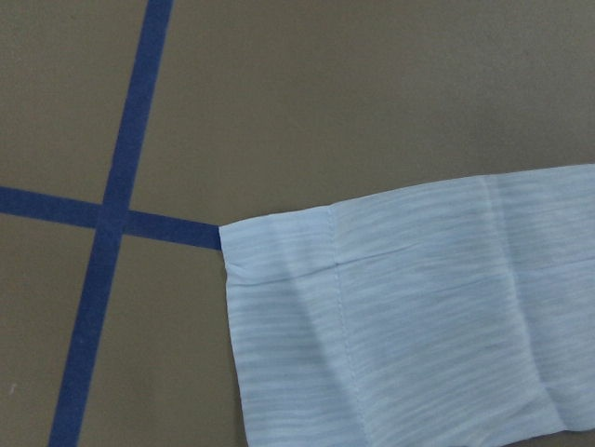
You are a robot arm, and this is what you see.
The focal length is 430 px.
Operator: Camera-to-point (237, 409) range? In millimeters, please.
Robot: 172 mm
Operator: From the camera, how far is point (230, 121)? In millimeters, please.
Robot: 185 mm
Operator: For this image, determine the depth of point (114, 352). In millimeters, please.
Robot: 165 mm
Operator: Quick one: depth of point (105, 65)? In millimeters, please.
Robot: 176 mm
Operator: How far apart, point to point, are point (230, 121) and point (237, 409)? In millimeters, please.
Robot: 118 mm
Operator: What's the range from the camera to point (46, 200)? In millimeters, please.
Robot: 166 mm
